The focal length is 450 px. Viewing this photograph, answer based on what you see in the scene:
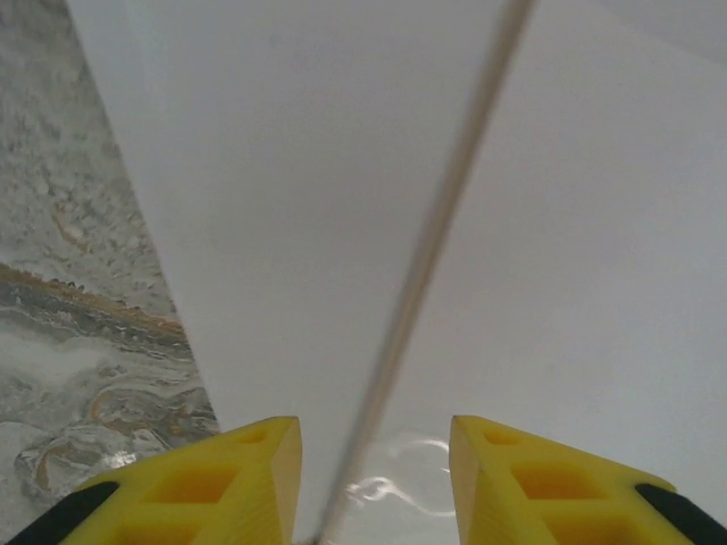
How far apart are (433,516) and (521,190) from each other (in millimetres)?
115

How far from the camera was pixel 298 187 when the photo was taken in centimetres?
13.6

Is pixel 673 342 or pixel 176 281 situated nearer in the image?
pixel 176 281

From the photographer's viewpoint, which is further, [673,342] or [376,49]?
[673,342]

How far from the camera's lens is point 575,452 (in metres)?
0.07

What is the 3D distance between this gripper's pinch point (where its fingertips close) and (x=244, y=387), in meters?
0.06

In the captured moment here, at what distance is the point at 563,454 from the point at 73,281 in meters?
0.14

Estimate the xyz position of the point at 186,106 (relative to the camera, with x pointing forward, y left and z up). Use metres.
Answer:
(0.130, 0.053, 0.049)

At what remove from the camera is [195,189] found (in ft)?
0.44

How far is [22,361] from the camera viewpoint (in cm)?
13.3

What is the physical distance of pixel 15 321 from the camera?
0.13m

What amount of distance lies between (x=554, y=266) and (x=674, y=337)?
0.05m

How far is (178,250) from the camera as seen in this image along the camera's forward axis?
13.5cm

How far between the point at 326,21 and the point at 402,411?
0.409 ft

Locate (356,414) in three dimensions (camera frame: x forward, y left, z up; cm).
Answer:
(14.7, 0.4, -4.7)

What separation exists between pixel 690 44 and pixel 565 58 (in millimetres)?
44

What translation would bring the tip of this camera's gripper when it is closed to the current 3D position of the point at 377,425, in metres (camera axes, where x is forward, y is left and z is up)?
(0.055, -0.002, -0.016)

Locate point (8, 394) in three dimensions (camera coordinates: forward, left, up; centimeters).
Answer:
(13.4, 10.9, -3.7)

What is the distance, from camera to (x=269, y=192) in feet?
0.45

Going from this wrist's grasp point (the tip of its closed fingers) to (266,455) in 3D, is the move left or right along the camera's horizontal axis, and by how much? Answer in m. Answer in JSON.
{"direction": "left", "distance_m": 0.018}

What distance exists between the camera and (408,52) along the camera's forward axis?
0.14 metres

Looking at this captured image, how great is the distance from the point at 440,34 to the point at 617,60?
2.35 inches

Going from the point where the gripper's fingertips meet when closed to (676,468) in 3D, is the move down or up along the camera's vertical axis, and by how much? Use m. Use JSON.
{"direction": "down", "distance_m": 0.038}

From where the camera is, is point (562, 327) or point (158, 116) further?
point (562, 327)

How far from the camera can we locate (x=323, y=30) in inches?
5.20
